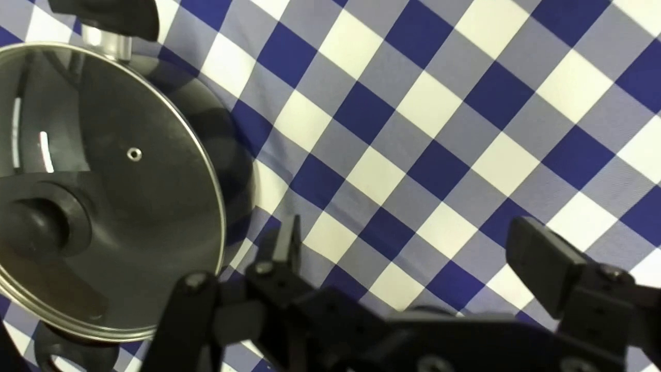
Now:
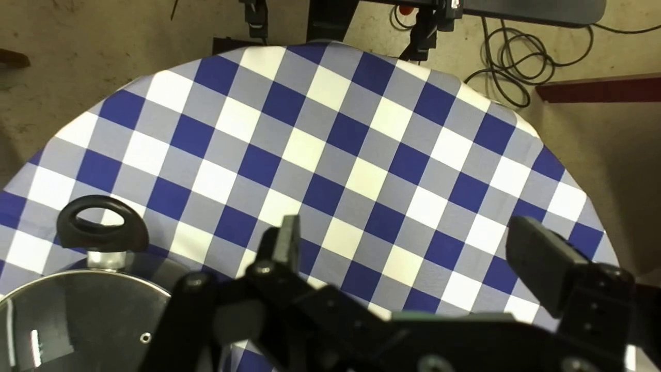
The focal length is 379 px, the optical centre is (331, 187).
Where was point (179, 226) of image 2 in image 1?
[217, 39]
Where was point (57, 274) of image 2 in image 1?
[42, 44]
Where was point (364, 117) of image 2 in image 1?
out of view
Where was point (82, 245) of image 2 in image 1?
[74, 11]
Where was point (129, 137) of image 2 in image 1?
out of view
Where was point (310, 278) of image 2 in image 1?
[370, 149]
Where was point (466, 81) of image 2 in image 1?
out of view
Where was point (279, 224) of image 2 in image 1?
[345, 64]
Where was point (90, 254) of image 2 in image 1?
[86, 31]
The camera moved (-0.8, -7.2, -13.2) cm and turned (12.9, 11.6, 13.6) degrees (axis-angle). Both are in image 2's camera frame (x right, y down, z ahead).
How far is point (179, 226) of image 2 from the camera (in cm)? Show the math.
Same point in image 1: (217, 39)
Lens distortion: small
Corrected for the turn = (217, 39) rotated by (-12.9, -11.6, -13.6) degrees = (112, 162)
Shift in x = 112 - 179 = -67 px
Pixels from centre = 112 - 331 = -219 px
Depth = (focal length * move right - pixels from centre * move ahead) / shift = (379 * (-0.8) - (-219) * (-13.2)) / (-67) = (-303.2 - 2890.8) / (-67) = -3194 / (-67) = 47.7 cm
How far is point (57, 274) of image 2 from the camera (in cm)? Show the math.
Same point in image 1: (42, 44)
Lens distortion: small
Corrected for the turn = (42, 44) rotated by (-12.9, -11.6, -13.6) degrees = (-108, 207)
Shift in x = -108 - 57 = -165 px
Pixels from centre = -108 - 331 = -439 px
Depth = (focal length * move right - pixels from centre * move ahead) / shift = (379 * (-0.8) - (-439) * (-13.2)) / (-165) = (-303.2 - 5794.8) / (-165) = -6098 / (-165) = 37.0 cm
